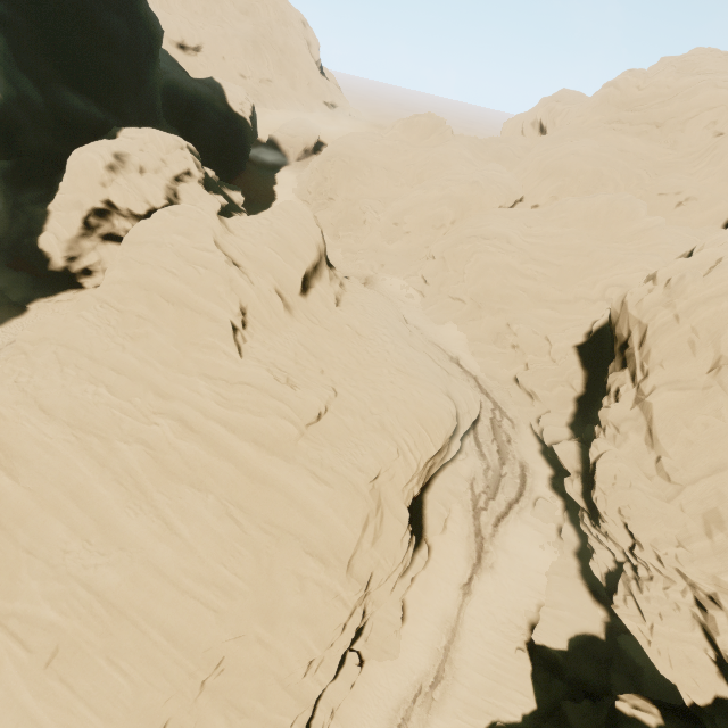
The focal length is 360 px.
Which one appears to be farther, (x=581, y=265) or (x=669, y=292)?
(x=581, y=265)

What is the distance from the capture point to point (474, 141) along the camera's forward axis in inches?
1983

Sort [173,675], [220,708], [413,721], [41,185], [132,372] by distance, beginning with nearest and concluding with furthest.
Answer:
[173,675] < [220,708] < [132,372] < [413,721] < [41,185]

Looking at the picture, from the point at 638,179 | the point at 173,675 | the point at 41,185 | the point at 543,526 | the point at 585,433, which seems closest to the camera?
the point at 173,675

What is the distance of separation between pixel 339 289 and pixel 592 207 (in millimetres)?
26257

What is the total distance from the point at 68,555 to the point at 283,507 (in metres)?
7.85

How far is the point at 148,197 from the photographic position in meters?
31.2

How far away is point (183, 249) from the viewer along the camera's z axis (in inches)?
797

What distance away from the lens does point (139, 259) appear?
19844 millimetres

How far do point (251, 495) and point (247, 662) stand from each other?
609 cm

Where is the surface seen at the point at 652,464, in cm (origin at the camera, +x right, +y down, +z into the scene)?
(1383, 483, 1745)

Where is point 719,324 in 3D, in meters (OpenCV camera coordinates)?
(14.98, -1.65, 15.34)

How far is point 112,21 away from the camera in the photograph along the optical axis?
1484 inches

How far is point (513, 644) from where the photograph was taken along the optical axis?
20875 mm

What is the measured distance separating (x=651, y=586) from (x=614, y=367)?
11125mm

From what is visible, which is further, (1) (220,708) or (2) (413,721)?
(2) (413,721)

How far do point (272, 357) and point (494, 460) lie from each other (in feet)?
61.7

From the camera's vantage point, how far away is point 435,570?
2322cm

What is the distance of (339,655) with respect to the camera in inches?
632

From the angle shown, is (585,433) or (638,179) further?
(638,179)

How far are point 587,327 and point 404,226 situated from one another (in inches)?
938

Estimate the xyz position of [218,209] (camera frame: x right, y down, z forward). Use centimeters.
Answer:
(-1464, -1556, 3675)

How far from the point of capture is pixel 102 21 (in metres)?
37.1
